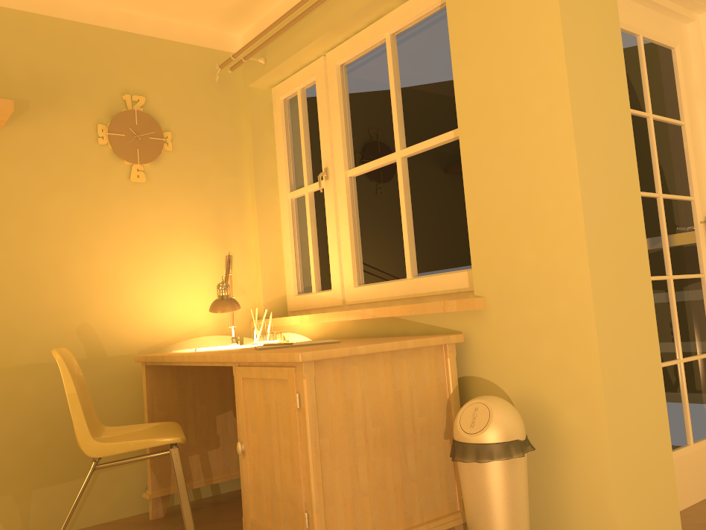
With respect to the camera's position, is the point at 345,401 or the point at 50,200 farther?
the point at 50,200

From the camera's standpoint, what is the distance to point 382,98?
2916 mm

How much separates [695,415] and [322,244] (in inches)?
71.3

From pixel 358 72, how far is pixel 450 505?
1.91m

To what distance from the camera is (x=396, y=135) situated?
9.25 feet

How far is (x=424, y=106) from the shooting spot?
2.70m

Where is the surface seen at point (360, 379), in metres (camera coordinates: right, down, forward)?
(0.02, 0.36, 2.06)

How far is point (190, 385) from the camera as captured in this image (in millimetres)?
3074

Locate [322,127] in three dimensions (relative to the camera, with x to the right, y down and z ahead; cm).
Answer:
(-15, -67, 324)

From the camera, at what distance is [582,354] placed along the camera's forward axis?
196 centimetres

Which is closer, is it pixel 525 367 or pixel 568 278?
pixel 568 278

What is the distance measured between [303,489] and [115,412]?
1446mm

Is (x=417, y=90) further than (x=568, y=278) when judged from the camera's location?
Yes

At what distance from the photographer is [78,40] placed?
3.11m

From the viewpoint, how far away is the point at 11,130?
2894mm

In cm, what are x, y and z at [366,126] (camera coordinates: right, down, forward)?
(6, -63, 301)

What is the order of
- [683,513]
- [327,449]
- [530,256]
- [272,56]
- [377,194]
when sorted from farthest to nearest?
[272,56] > [377,194] > [683,513] > [530,256] > [327,449]

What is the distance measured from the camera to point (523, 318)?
213cm

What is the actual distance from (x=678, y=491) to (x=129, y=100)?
2.93 m

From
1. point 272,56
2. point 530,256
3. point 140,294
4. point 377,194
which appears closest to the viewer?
point 530,256

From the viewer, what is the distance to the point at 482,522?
6.27ft

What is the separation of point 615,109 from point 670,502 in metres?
1.25

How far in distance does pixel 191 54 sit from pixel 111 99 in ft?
1.71
